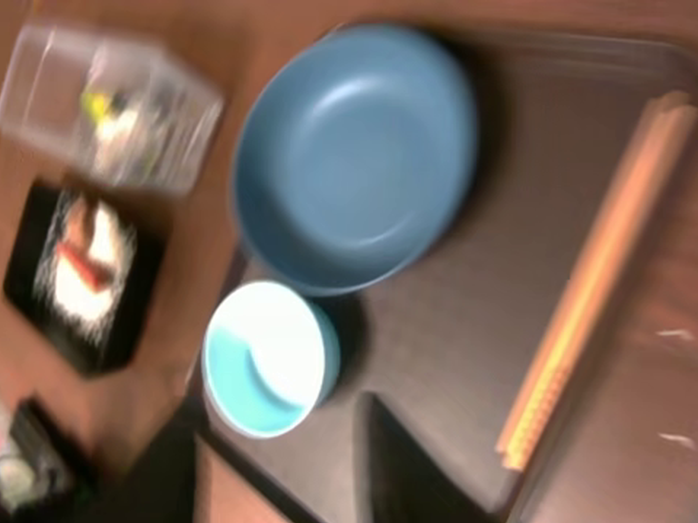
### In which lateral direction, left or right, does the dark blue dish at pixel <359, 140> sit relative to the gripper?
Right.

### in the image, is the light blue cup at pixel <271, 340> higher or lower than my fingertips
Higher.

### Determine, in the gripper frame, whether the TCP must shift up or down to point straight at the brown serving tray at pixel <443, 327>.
Down.

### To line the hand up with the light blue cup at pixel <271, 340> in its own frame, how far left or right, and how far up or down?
1.4 centimetres to the left / 17.1 centimetres down.

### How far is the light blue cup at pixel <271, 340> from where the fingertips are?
About 33.4 centimetres.

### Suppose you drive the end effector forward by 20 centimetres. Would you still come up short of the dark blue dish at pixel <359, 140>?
Yes.

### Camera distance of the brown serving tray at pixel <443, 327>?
About 34.4 centimetres.

